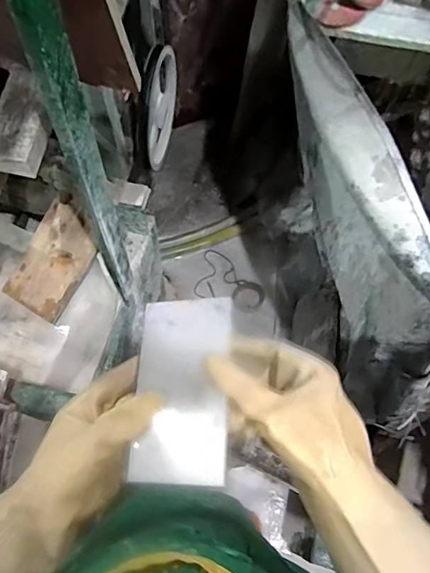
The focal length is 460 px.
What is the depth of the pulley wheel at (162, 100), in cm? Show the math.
Endpoints: (163, 44), (155, 171)
Real size ≈ 23.6 cm
Size in the image = √((163 - 155)² + (171 - 44)²) = 127 px
Depth = focal length · real size / size in the image = 460 · 23.6 / 127 = 85.5 cm
